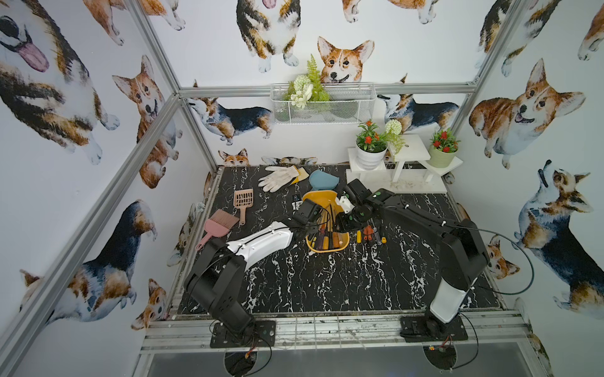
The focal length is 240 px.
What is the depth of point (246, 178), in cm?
119.8
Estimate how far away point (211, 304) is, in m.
0.442
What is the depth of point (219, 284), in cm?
45.0
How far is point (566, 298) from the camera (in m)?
0.641
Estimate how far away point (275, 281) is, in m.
0.862
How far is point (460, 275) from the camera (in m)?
0.478
